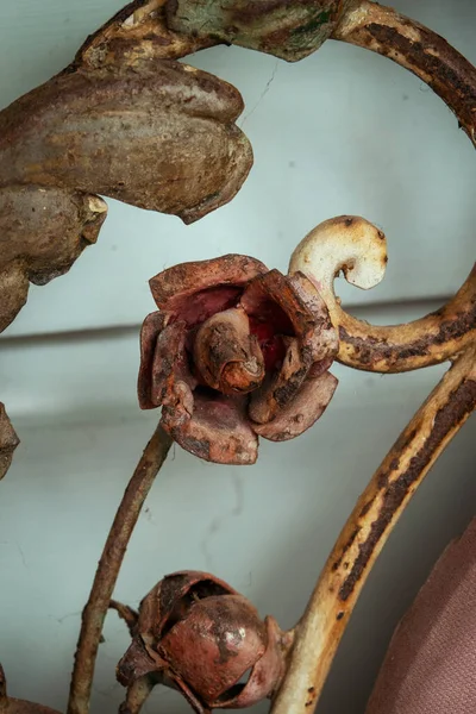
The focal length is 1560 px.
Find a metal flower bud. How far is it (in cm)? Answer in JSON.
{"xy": [205, 644], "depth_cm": 41.4}
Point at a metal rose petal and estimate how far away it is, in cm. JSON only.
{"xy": [202, 285], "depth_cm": 38.6}
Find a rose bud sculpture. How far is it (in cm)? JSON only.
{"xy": [236, 357], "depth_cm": 37.8}
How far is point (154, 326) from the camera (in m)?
0.382
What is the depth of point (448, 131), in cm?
52.3
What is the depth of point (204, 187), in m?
0.386
